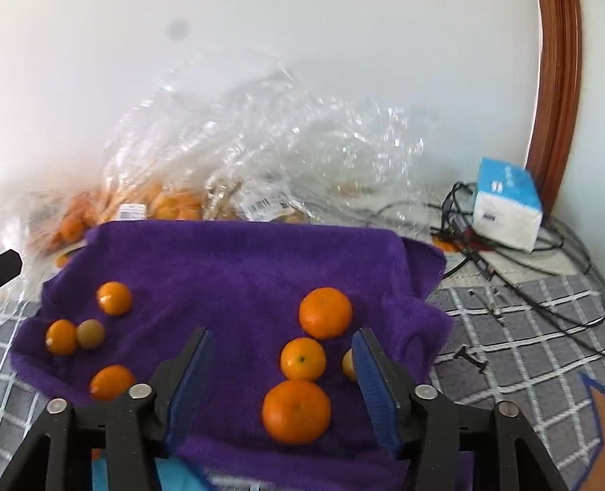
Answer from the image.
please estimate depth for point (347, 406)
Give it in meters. 0.17
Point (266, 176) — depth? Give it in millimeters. 331
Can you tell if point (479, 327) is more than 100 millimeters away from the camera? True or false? true
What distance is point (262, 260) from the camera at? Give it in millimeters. 285
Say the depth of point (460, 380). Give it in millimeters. 177
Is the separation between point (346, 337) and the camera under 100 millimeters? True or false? false
